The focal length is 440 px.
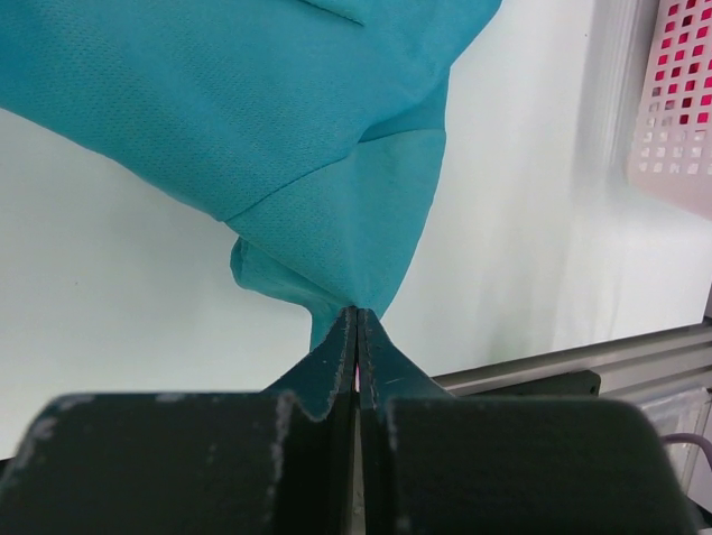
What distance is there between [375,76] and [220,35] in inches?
2.99

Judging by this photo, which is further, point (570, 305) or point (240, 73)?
point (570, 305)

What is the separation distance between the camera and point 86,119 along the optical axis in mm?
167

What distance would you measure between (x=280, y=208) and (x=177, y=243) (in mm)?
66

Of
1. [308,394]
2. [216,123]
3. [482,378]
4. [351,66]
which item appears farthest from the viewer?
[482,378]

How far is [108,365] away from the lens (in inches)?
8.74

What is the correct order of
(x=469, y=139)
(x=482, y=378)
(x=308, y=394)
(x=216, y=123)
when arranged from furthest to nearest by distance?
(x=482, y=378) → (x=469, y=139) → (x=216, y=123) → (x=308, y=394)

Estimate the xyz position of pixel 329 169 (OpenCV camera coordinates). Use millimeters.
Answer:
(-12, -45, 204)

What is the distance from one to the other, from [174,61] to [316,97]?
0.203ft

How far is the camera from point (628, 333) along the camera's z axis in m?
0.399

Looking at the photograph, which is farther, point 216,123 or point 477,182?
point 477,182

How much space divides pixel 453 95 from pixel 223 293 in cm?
18.0

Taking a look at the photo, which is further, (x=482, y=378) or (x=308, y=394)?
(x=482, y=378)

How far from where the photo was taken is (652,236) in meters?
0.379

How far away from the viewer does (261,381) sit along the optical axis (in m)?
0.259

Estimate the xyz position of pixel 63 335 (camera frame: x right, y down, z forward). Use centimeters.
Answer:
(-14.1, 3.3, 21.1)

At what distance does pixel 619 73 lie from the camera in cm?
31.9

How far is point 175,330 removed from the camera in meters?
0.231

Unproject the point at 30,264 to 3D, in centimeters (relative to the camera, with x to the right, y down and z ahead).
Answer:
(-14.7, -0.2, 19.9)

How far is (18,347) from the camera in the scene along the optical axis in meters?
0.204

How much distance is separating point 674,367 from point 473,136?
35.2 centimetres

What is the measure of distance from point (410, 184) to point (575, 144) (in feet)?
0.552

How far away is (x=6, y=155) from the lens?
0.186m
